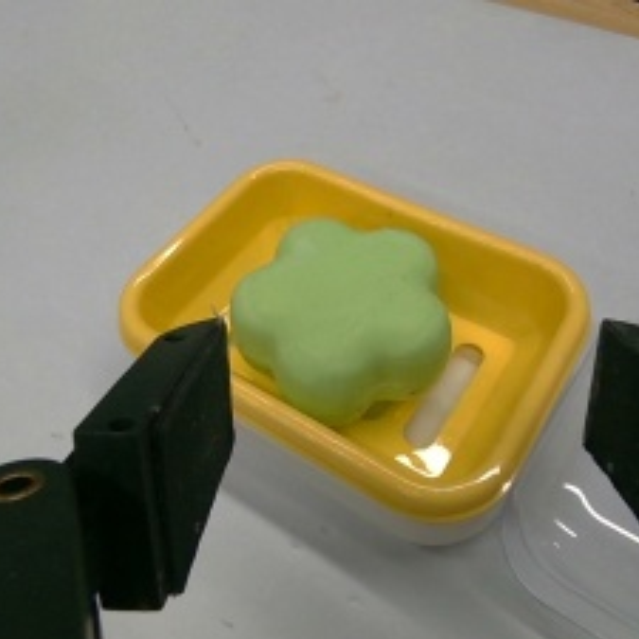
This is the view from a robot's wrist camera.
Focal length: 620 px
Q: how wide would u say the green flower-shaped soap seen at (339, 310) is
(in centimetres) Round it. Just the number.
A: 6
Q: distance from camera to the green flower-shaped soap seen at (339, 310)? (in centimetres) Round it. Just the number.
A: 17
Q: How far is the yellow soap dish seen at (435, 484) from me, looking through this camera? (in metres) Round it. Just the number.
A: 0.15
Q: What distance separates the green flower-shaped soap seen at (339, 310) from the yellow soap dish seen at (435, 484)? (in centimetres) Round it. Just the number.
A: 5
